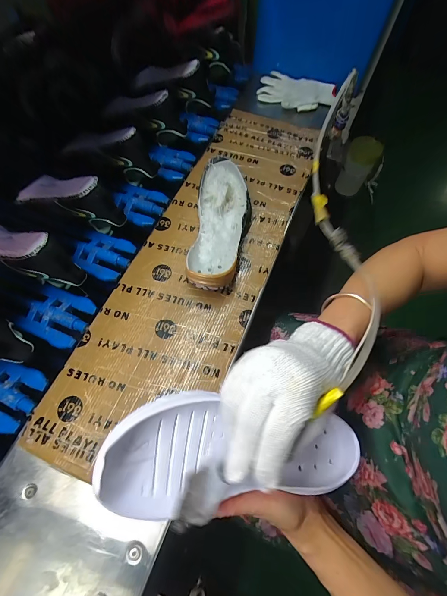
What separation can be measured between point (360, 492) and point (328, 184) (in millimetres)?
666

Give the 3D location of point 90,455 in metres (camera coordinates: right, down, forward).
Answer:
(-0.176, 0.208, 0.360)

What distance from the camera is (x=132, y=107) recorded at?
1.977 feet

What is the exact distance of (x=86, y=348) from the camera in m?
0.420

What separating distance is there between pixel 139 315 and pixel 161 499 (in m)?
0.270

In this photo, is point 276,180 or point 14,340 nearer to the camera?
point 14,340

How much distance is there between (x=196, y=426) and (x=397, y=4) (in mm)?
782

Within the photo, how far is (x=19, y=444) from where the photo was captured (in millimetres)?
367

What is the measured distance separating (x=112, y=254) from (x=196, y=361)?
278mm

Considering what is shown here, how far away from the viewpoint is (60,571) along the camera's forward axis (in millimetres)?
315

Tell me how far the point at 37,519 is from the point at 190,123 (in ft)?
2.584

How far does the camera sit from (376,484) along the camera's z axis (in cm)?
33.0

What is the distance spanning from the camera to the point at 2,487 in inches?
13.69

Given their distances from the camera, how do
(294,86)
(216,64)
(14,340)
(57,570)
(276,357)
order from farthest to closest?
(216,64)
(294,86)
(14,340)
(57,570)
(276,357)

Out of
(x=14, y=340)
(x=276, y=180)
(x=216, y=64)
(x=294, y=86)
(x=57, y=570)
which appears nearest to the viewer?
(x=57, y=570)

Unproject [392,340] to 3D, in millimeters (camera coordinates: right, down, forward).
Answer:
(292, 73, 471)

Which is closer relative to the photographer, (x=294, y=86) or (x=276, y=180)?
(x=276, y=180)

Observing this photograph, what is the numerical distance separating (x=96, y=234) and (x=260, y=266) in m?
0.346

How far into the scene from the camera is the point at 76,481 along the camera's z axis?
350mm

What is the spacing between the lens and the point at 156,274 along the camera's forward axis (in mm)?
477

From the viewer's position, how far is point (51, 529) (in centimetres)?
33.0

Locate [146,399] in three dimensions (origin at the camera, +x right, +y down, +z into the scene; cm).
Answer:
(-10.9, 14.5, 38.7)

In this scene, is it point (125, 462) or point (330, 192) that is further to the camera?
point (330, 192)
